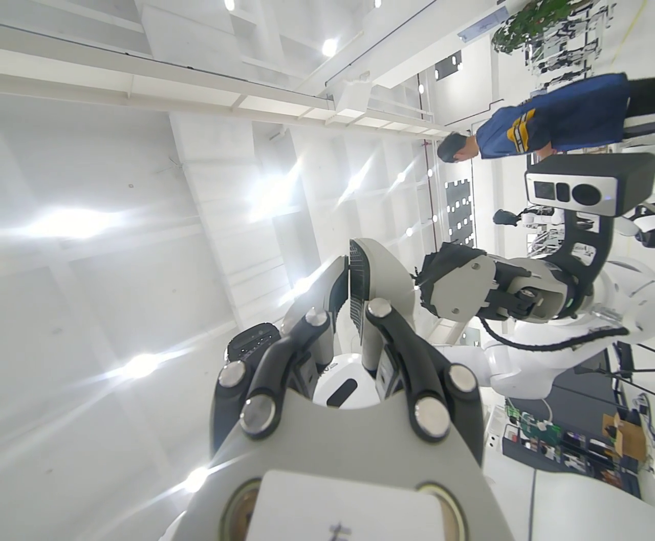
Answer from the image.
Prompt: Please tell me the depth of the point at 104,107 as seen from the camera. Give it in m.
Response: approximately 2.061 metres

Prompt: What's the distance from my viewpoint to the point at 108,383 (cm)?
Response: approximately 206.6 centimetres

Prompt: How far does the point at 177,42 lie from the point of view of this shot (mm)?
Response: approximately 1995 millimetres

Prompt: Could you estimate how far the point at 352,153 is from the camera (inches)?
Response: approximately 166.3 inches

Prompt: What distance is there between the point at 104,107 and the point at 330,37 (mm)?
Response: approximately 3167 millimetres

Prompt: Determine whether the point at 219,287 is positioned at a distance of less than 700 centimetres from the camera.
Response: yes

